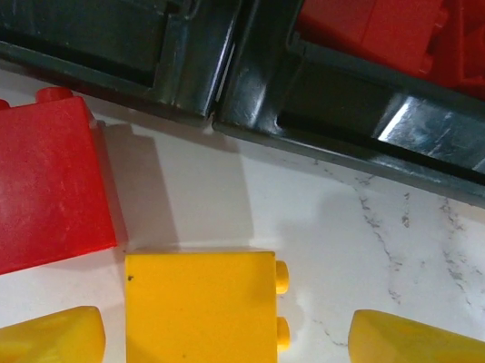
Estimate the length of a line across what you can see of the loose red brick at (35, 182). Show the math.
True size ≈ 3.8 cm
Opposite edges: (17, 106), (54, 261)
Size in the image = √((54 - 17)² + (261 - 106)²) = 159 px
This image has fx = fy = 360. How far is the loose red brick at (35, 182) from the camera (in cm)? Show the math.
Distance = focal length × true size / size in the image = 360 × 3.8 / 159 = 8.6 cm
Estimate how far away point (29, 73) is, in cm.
9.0
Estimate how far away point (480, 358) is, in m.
0.067
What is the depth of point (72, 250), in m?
0.085
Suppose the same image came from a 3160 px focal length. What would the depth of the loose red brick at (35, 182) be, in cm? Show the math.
Distance = focal length × true size / size in the image = 3160 × 3.8 / 159 = 75.5 cm
